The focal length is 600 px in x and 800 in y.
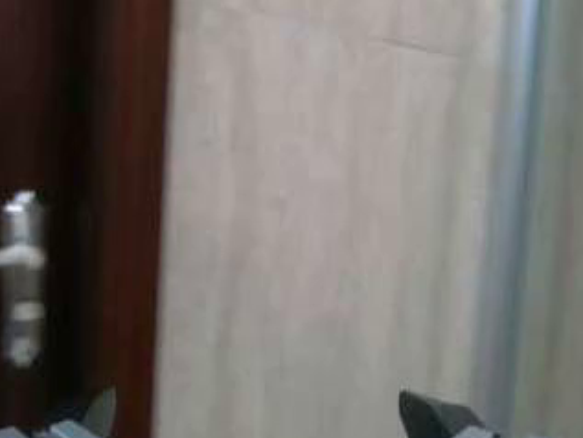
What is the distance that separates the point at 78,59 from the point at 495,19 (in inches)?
23.88

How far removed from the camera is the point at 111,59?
0.611 meters

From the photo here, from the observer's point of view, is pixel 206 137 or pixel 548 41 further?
pixel 548 41

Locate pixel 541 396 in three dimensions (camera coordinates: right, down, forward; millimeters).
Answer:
(390, 209, 995)

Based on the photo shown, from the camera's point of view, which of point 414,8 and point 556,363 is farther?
point 556,363

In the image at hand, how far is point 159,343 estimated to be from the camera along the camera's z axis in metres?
0.650

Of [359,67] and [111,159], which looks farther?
[359,67]

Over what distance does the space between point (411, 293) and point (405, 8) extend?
0.295 meters

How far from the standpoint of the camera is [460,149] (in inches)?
35.52

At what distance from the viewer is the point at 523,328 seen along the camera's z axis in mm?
946

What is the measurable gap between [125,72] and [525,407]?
0.722 meters

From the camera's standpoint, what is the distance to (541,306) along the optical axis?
978 millimetres

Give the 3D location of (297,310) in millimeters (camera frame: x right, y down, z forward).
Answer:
(5, 86, 772)

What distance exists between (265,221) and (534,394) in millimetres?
519

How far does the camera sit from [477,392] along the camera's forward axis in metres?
0.943

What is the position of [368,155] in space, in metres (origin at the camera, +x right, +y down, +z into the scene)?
(0.100, -0.064, 0.813)

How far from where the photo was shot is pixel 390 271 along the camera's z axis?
849mm

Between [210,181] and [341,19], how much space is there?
23.6 cm

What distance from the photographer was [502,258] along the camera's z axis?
3.070 feet

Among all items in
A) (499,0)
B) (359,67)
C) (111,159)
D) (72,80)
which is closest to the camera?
(111,159)

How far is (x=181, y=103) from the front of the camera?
0.670 m

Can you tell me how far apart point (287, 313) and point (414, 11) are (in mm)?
354

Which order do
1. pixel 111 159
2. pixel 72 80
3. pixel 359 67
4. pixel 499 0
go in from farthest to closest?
pixel 499 0 > pixel 359 67 > pixel 72 80 > pixel 111 159
